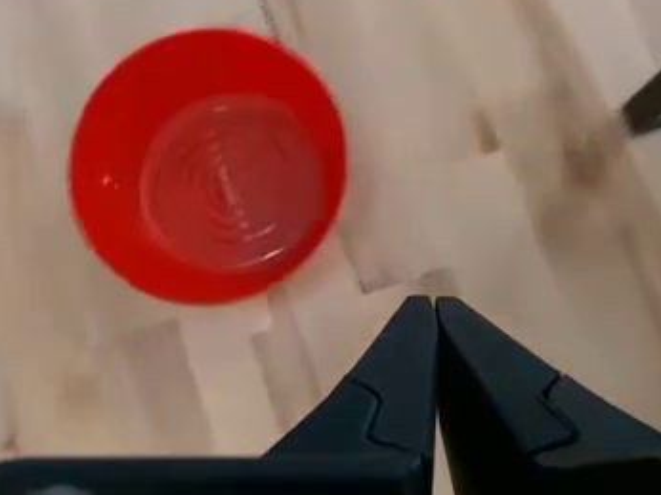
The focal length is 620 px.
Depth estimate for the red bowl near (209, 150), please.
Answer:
30.0 centimetres.
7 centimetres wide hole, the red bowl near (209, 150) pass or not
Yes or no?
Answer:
No.
